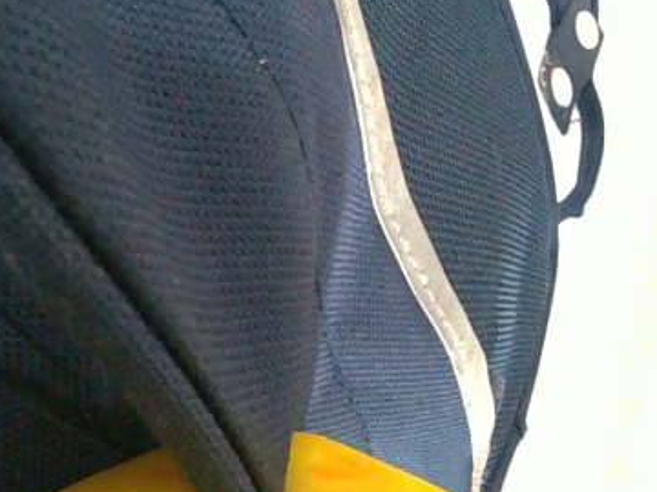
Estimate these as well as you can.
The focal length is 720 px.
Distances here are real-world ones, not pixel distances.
distance between point (634,480) and point (641,203) - 10.5 in
range to point (597,261) - 25.1 in
camera range to point (641,203) - 28.6 in
point (601,361) depth (from camera) - 26.5 in
point (592,338) depth - 25.5 in
sensor-to-point (634,480) distance - 28.2 in
depth of point (650,88) - 28.2 in
